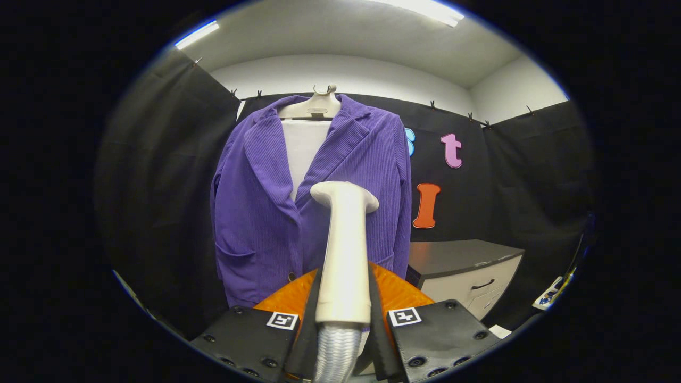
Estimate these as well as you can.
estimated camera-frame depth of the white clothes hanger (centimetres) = 37.2
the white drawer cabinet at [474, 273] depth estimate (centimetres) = 34.2
